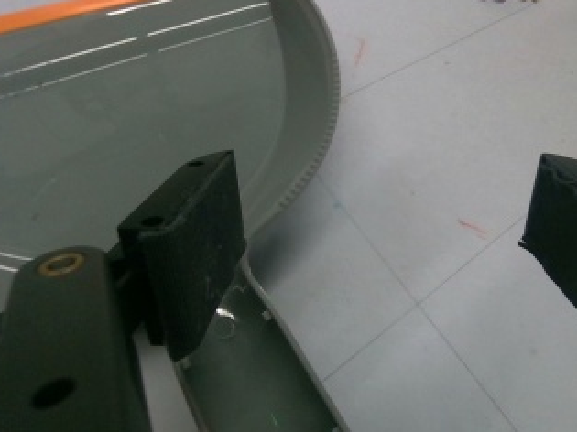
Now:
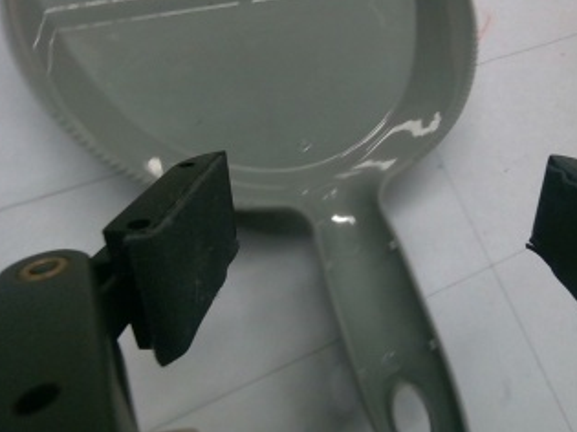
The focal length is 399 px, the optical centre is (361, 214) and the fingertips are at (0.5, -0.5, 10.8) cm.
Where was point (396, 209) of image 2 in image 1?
[286, 267]
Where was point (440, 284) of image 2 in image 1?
[361, 341]
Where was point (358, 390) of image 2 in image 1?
out of view
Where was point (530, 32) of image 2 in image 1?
[408, 47]
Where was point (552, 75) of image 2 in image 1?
[441, 85]
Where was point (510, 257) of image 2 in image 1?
[436, 289]
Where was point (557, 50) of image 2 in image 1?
[441, 60]
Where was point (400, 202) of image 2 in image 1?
[293, 257]
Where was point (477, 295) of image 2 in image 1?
[407, 343]
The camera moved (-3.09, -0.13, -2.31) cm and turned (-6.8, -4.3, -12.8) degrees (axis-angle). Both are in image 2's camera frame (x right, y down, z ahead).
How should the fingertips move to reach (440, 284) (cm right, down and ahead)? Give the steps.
In image 1: (361, 341)
Lens distortion: small
With the camera's turn undone = (361, 341) rotated by (6.8, 4.3, 12.8) degrees = (368, 291)
Disparity in x = 368 - 440 = -72 px
Pixels from centre = 368 - 361 = 7 px
Depth = (focal length * move right - pixels from centre * move ahead) / disparity = (399 * (-3.09) - 7 * (-2.31)) / (-72) = (-1232.91 - (-16.17)) / (-72) = -1216.74 / (-72) = 16.9 cm
Right of the camera = (x - centre x) * depth / focal length = (440 - 361) * 16.9 / 399 = 3.3 cm
Down from the camera = (y - centre y) * depth / focal length = (284 - 214) * 16.9 / 399 = 3.0 cm
Offset = (right, down, depth) - fingertips = (3.3, 3.0, 16.9) - (0.5, -0.5, 10.8) = (2.8, 3.5, 6.1) cm
Would the fingertips close on that exact spot? no
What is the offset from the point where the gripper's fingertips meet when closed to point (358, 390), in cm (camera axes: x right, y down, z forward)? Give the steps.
In image 1: out of view, so can't triangulate
Depth by eye ≈ 15.0 cm
Right of the camera = (x - centre x) * depth / focal length = (358 - 361) * 15.0 / 399 = -0.1 cm
Down from the camera = (y - centre y) * depth / focal length = (390 - 214) * 15.0 / 399 = 6.6 cm
Offset = (right, down, depth) - fingertips = (-0.1, 6.6, 15.0) - (0.5, -0.5, 10.8) = (-0.6, 7.1, 4.2) cm
Would the fingertips close on that exact spot? no
